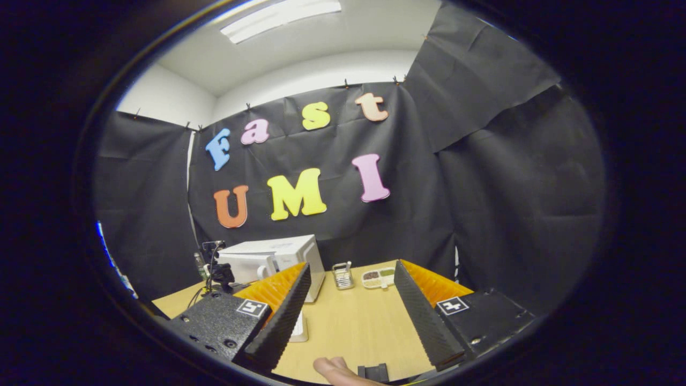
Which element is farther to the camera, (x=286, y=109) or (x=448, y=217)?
(x=286, y=109)

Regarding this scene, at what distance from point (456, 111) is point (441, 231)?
737 mm

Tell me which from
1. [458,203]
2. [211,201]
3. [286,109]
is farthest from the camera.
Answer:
[286,109]

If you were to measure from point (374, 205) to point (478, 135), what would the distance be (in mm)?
677

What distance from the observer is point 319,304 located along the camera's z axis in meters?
0.51

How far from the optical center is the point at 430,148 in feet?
2.93

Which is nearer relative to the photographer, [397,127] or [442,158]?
[442,158]

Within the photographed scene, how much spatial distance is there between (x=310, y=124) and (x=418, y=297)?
1176mm

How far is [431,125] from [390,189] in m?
0.50

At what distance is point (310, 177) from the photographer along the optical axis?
1014mm

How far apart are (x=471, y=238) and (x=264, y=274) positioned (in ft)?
3.03

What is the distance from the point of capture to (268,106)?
106.5 cm

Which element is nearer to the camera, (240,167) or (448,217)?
(448,217)

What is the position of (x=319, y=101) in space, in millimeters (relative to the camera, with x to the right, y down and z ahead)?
(-185, -784, 1055)

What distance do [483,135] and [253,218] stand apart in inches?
51.48

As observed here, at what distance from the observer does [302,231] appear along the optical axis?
98.3 centimetres

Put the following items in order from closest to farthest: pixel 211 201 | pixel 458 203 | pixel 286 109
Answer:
1. pixel 458 203
2. pixel 211 201
3. pixel 286 109

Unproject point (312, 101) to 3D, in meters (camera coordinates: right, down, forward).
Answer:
(-0.233, -0.784, 1.058)

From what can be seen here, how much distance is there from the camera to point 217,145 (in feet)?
3.19

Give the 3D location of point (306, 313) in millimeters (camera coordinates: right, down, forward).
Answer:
(-130, 455, 451)

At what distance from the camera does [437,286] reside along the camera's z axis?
8.9 cm

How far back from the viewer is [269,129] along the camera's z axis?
1.04m

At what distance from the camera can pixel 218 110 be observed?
1.01 m
